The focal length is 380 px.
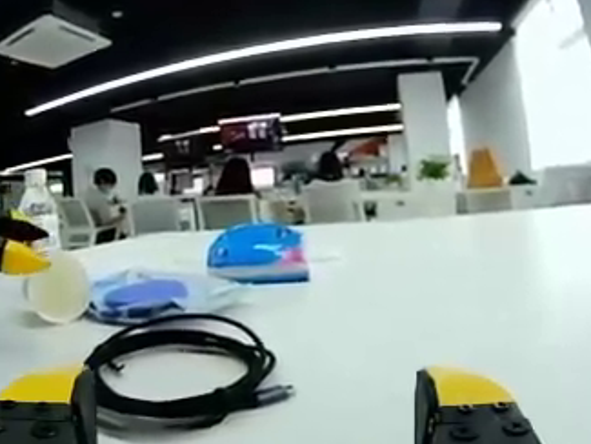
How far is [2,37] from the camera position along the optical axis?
8.216 ft

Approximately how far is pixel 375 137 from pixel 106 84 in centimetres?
356.7

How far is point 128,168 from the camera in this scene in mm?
4864

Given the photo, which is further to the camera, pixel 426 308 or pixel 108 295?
pixel 108 295

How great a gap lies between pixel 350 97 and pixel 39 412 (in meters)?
5.38

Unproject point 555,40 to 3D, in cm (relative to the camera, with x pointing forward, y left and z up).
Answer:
(269.0, -248.8, 160.3)

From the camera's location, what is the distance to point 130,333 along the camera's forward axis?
0.27m

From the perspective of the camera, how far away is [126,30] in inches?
130.17

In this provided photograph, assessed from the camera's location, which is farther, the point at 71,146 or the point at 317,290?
the point at 71,146

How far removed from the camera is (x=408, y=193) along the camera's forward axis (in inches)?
127.10

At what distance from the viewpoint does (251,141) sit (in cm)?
407.9

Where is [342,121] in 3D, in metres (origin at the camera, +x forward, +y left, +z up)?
(5.108, -0.663, 1.361)

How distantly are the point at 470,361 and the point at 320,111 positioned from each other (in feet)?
16.83

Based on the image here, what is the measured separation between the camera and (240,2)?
3.26 meters

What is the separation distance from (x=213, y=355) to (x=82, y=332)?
0.476 ft

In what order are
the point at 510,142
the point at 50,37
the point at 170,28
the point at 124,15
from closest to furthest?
the point at 50,37 → the point at 124,15 → the point at 170,28 → the point at 510,142

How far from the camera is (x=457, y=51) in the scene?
14.544 ft

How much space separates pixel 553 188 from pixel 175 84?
4.46 meters

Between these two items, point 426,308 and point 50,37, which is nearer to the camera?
point 426,308

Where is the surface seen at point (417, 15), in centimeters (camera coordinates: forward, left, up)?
(370.8, -142.4, 225.4)

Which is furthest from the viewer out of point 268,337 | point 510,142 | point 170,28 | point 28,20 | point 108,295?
point 510,142

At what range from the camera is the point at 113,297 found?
15.22 inches

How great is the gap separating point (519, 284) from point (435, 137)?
4852 millimetres
